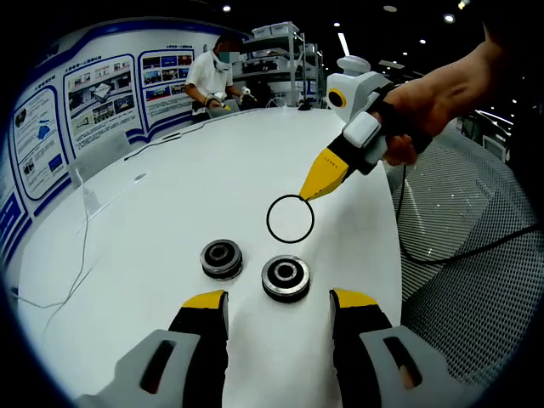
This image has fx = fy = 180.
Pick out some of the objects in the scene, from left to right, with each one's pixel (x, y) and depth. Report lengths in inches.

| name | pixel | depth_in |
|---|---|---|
| metal bearing | [221, 259] | 6.3 |
| white storage bin | [284, 86] | 87.3 |
| metal bearing | [285, 278] | 5.6 |

